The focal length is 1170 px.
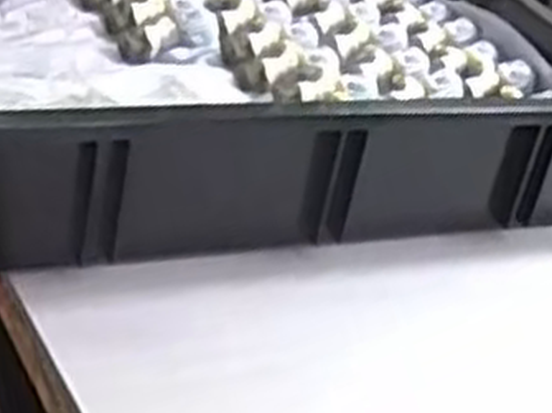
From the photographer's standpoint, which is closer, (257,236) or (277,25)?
(257,236)

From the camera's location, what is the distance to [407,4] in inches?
33.42

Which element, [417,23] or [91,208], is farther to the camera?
[417,23]

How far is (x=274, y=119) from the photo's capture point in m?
0.57

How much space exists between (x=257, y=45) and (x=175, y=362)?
27.9 centimetres

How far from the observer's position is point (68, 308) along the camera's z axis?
22.02 inches

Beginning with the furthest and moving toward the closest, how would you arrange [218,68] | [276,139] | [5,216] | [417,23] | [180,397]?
[5,216], [417,23], [218,68], [276,139], [180,397]

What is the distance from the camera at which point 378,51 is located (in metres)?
0.76

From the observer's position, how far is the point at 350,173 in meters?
0.61

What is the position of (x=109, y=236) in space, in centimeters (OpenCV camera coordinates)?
(-8.1, 1.4, 58.2)

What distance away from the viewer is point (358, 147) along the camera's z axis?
59.9 centimetres

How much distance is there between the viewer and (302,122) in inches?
22.67

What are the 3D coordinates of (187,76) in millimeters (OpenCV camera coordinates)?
(-55, -81, 723)

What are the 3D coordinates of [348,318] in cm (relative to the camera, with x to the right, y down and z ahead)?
(3.6, 5.6, 59.0)

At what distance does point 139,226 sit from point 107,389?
0.10 metres

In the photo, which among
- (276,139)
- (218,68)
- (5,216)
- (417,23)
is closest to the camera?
(276,139)

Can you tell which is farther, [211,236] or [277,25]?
[277,25]

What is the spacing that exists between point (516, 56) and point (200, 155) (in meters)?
0.29

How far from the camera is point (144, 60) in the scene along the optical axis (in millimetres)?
725

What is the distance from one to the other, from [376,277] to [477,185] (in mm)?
82

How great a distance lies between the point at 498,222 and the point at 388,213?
0.08 m

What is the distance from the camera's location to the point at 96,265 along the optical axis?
0.59 meters

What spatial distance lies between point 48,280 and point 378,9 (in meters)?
0.36
